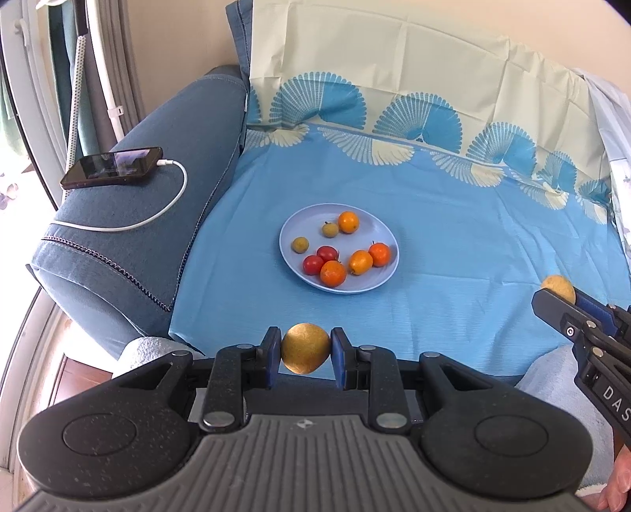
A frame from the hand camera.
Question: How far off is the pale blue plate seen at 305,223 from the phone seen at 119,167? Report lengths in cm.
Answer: 31.9

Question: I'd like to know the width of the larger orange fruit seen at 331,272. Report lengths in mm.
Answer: 39

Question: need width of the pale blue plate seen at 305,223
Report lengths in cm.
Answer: 19.4

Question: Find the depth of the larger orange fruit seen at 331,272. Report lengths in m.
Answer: 0.422

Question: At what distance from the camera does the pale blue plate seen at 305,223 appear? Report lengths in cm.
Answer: 50.9

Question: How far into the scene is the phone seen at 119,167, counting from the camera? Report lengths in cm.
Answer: 33.0

